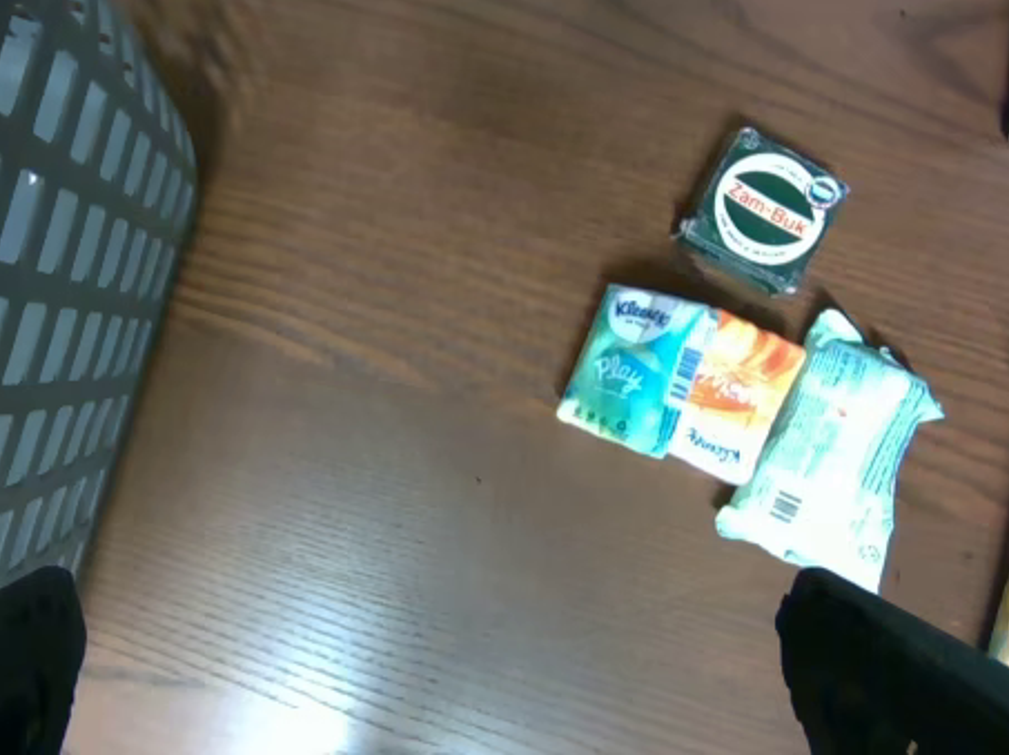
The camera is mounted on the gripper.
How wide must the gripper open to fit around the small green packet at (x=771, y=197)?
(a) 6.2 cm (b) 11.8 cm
a
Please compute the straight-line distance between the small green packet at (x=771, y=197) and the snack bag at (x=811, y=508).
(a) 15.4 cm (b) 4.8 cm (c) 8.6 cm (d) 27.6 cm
a
